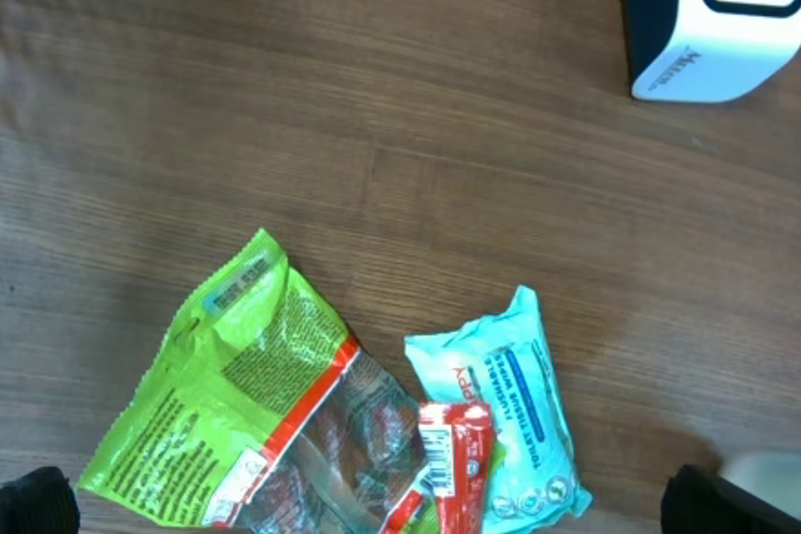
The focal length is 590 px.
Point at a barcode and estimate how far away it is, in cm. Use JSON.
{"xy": [434, 434], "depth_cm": 28.0}
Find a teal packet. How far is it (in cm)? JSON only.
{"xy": [483, 363], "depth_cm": 30.4}
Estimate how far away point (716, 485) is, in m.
0.08
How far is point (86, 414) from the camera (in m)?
0.29
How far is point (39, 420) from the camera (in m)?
0.28
